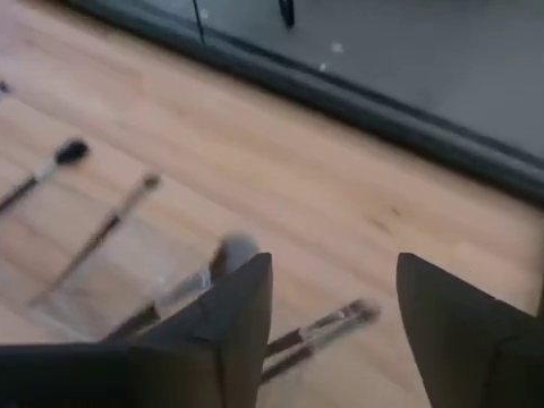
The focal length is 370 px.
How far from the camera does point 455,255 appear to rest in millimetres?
284

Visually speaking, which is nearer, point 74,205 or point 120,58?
point 74,205

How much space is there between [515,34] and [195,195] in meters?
2.179

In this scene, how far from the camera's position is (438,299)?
0.077 meters

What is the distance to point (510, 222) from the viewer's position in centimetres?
30.0

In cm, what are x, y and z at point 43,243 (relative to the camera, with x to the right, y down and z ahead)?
(-17.3, 3.0, 29.3)

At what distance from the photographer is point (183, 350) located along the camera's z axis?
48mm

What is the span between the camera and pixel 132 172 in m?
0.329

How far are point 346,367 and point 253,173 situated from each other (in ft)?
0.572

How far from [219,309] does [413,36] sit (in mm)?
2054

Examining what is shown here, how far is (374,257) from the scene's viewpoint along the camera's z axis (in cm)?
28.4

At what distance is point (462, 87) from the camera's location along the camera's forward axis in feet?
5.252

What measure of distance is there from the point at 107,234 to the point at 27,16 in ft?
1.063

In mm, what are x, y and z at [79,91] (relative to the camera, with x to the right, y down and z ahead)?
(-191, -113, 383)

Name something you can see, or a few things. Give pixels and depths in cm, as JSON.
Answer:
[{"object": "tray", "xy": [113, 282], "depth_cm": 27.5}]

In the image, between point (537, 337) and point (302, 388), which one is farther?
point (302, 388)

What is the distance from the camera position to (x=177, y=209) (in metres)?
0.310

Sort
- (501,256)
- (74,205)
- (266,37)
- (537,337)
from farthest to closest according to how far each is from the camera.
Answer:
(266,37), (74,205), (501,256), (537,337)
